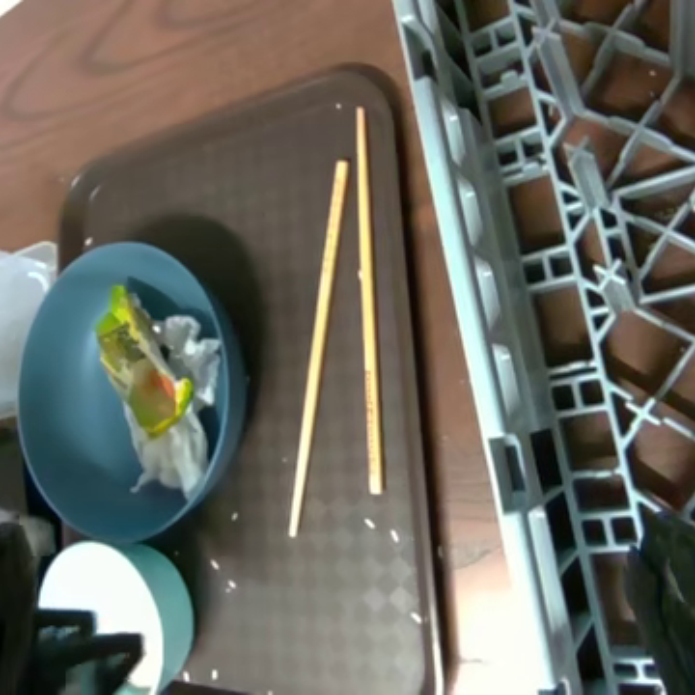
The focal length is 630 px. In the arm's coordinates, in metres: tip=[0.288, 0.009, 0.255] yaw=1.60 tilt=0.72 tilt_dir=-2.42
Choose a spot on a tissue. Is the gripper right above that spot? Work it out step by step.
Tissue: pixel (174, 443)
Going straight down, the gripper lands at: (569, 461)
Offset right in the image ≈ -0.238 m
Offset up in the image ≈ 0.003 m
Image right, in the arm's axes = (cos(yaw), sin(yaw)) = (cos(1.60), sin(1.60)) = (-0.029, 1.000)
Image up, in the arm's axes = (-sin(yaw), cos(yaw)) = (-1.000, -0.029)
Move = offset right × image right + offset up × image up = -0.238 × (-0.029, 1.000) + 0.003 × (-1.000, -0.029) = (0.004, -0.238) m
Goal = tip + move = (0.288, 0.009) + (0.004, -0.238) = (0.292, -0.229) m
Length of the move = √(0.004² + (-0.238)²) = 0.238 m
Lined up (within 0.02 m)? 0.238 ≥ 0.02, so no
